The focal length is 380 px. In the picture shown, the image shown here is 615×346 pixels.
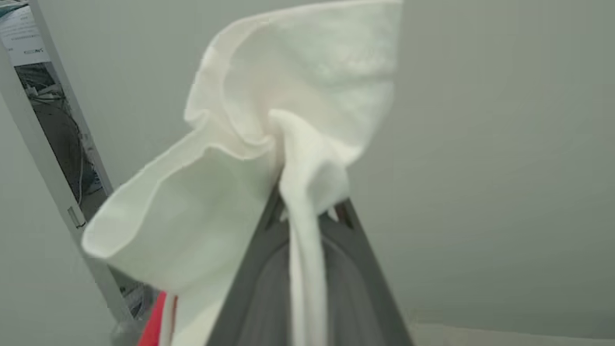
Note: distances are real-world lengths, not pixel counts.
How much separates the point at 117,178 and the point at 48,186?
0.878 feet

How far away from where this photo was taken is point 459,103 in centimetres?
50.7

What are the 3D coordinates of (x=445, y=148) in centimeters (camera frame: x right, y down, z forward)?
(19.4, -3.5, 53.9)

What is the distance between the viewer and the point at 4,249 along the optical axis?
0.45 metres

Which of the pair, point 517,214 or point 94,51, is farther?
point 94,51

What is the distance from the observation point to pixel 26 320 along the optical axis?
1.572 ft

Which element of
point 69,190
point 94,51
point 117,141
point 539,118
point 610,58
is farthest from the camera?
point 117,141

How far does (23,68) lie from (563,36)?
90.1 centimetres

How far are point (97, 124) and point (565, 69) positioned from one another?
30.32 inches

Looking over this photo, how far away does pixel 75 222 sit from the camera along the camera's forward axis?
0.54 meters

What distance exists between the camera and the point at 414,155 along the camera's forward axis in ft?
1.83

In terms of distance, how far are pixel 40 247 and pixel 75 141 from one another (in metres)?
0.34

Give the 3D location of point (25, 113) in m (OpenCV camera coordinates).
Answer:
(-0.367, -0.077, 0.467)

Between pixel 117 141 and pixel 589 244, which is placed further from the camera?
pixel 117 141

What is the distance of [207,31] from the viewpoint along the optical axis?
22.22 inches

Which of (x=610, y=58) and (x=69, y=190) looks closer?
(x=610, y=58)

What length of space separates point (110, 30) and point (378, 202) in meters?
0.53

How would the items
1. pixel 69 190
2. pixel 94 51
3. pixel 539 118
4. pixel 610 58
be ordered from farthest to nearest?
pixel 94 51 > pixel 69 190 > pixel 539 118 > pixel 610 58

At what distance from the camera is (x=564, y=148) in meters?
0.49

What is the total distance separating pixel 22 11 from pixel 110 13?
207 millimetres

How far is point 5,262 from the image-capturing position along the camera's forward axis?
0.45 m

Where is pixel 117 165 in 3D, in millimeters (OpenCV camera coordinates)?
(-388, -16, 752)

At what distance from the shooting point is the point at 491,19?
0.45 m
